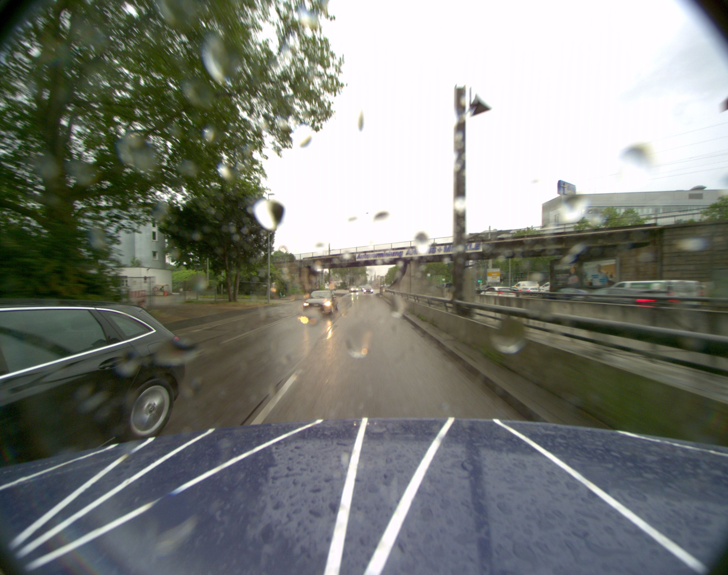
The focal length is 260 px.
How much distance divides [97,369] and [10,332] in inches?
23.5

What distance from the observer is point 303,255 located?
45845 mm

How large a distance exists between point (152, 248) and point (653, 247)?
2281 inches

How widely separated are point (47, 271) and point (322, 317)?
10.1m

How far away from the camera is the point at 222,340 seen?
8484 millimetres

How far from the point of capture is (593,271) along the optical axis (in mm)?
25789

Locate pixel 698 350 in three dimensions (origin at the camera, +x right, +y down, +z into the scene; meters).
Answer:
(10.13, 1.83, 7.77)

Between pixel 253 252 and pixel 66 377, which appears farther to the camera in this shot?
pixel 253 252

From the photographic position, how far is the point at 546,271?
70309 millimetres

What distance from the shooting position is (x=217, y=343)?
317 inches

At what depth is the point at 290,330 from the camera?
34.1 feet

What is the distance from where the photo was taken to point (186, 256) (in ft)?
124

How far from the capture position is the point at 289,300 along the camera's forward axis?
3025 cm

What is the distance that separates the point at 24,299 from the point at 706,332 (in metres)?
21.2

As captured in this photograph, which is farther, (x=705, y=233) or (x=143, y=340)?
(x=705, y=233)

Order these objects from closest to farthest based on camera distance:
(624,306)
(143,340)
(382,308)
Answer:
(143,340)
(624,306)
(382,308)

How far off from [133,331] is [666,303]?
46.9ft

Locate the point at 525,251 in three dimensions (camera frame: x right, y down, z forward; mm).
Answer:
(18757, -4534, 30039)

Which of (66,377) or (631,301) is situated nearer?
(66,377)

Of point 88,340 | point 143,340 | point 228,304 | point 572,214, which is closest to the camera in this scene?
point 88,340

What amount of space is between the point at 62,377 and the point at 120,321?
79 cm

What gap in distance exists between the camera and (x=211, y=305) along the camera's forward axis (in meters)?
20.4

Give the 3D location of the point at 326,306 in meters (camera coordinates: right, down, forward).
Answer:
(-2.22, 0.90, 14.50)
